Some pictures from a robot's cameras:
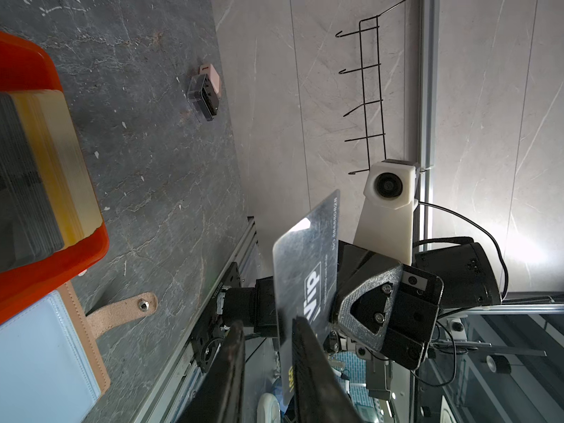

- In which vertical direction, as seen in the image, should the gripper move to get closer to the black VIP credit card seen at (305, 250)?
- up
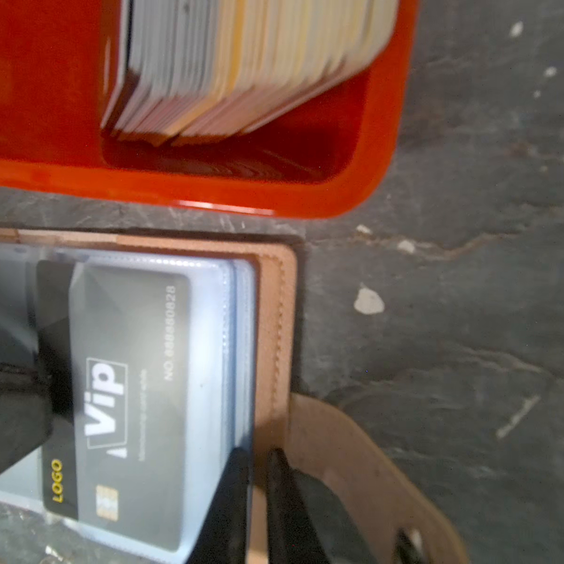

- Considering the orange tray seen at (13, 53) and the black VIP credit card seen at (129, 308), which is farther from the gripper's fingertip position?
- the orange tray
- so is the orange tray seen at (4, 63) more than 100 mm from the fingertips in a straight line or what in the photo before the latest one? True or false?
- true
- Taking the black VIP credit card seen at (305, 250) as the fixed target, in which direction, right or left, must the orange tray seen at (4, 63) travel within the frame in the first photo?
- right
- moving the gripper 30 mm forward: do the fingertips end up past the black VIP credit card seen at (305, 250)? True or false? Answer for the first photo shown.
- true
